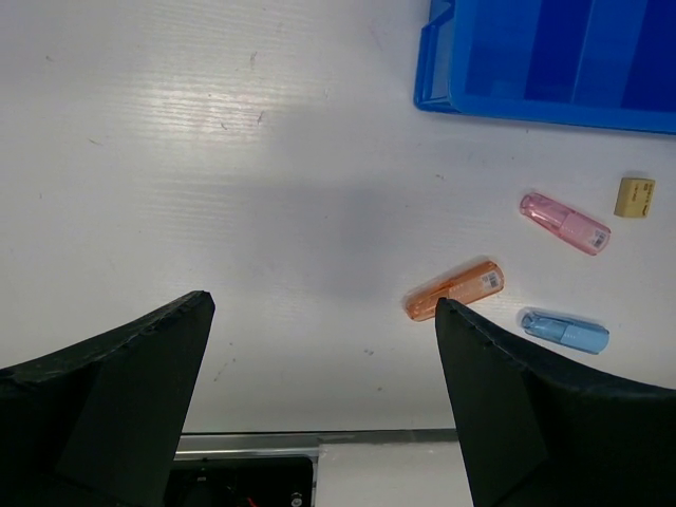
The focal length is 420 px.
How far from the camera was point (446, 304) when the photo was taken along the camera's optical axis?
0.137 m

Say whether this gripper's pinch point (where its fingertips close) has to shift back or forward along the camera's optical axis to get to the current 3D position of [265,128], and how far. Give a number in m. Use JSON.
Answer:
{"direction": "forward", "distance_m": 0.149}

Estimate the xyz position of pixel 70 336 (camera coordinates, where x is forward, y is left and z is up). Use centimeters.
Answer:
(32.6, 21.3, -6.3)

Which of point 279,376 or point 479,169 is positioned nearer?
point 479,169

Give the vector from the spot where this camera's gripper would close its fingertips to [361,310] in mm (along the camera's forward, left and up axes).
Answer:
(202, -26, -28)

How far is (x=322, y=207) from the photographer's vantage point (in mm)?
321

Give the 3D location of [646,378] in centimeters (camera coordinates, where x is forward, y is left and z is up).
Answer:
(41.4, -31.2, -12.3)

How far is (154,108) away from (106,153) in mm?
48

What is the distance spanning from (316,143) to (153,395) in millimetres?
236

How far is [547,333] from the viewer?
0.371m

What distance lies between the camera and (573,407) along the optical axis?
62 millimetres

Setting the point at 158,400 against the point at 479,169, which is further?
the point at 479,169

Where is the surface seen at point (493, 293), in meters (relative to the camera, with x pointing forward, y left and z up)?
(0.351, -0.132, -0.030)

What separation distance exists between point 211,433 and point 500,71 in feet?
1.255

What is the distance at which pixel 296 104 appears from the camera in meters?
0.296

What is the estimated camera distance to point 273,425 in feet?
1.231

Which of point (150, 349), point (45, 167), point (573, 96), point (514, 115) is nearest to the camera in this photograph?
point (150, 349)

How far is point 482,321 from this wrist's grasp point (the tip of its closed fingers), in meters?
0.058

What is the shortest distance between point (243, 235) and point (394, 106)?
0.489 feet

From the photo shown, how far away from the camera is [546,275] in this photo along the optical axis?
0.364m

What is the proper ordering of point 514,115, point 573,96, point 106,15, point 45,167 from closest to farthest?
1. point 514,115
2. point 106,15
3. point 45,167
4. point 573,96

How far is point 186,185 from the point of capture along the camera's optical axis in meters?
0.303

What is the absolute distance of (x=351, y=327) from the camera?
1.164 ft

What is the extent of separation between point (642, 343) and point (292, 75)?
0.407m

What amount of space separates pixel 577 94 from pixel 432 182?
0.420ft

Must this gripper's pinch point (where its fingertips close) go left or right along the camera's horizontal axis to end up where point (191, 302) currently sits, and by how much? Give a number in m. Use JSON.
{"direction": "left", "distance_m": 0.041}

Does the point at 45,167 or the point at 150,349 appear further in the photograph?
the point at 45,167
